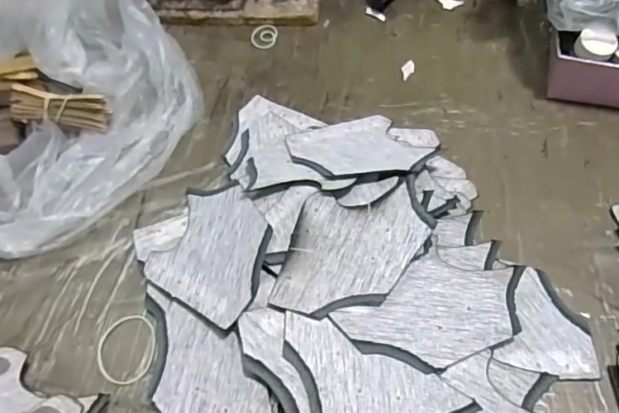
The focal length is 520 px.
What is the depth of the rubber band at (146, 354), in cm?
40.7
